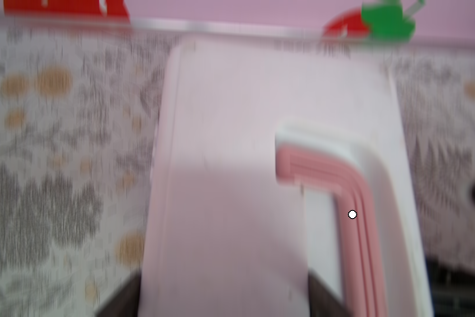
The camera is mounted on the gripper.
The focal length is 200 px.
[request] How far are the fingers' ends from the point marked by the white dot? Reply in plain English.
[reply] That's about 7.6 cm.
